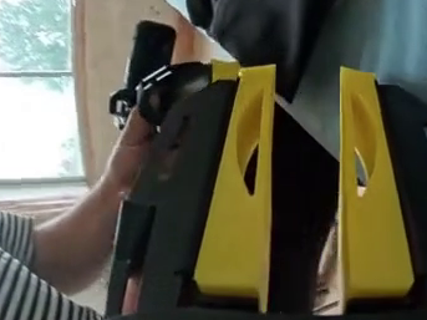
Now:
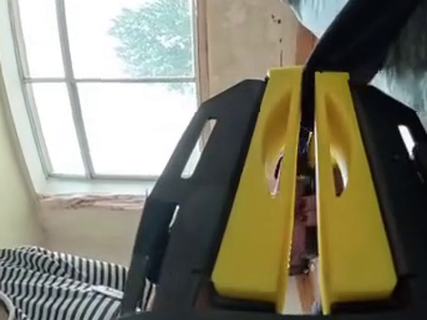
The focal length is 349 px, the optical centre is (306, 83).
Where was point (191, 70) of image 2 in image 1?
[68, 64]
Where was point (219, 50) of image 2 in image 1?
[97, 42]
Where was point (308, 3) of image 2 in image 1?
out of view
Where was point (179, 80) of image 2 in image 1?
[57, 75]
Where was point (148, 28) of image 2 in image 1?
[27, 23]
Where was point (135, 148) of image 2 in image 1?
[13, 150]
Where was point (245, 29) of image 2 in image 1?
[124, 19]
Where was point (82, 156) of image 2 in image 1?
out of view
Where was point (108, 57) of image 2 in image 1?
out of view
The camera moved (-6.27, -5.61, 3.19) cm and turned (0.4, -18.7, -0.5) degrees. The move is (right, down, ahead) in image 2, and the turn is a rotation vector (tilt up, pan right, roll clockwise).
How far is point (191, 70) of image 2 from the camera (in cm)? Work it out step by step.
In image 1: (68, 64)
Lens distortion: too large to triangulate
Depth by eye ≈ 360.3 cm
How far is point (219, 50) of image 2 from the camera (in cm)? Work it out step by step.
In image 1: (97, 42)
Lens distortion: too large to triangulate
Depth by eye ≈ 339.8 cm
